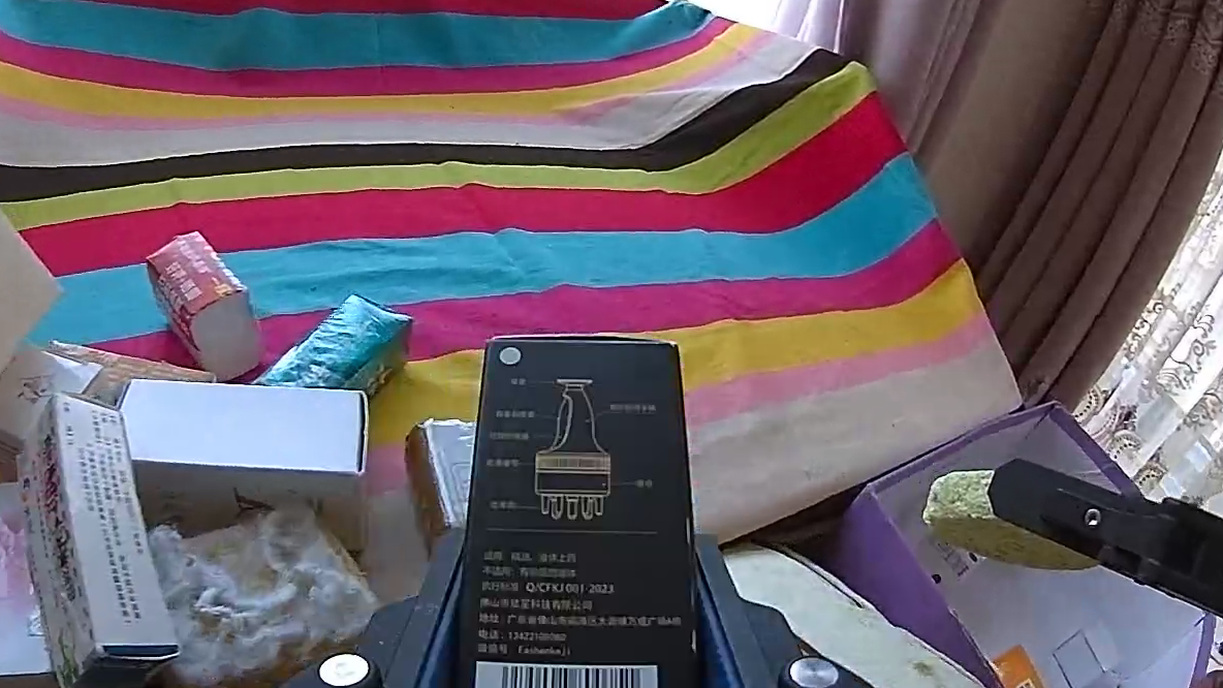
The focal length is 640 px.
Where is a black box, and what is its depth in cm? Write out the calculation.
Pixel: (576, 559)
Edge pixels: (465, 565), (695, 565)
Size in the image = 695 − 465 = 230 px
Real size ≈ 3.6 cm
Depth = focal length × real size / size in the image = 640 × 3.6 / 230 = 10.0 cm
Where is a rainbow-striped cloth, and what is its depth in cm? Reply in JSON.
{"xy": [380, 166], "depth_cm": 41.7}
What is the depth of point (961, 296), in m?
0.456
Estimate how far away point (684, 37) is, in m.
0.664
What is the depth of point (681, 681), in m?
0.086
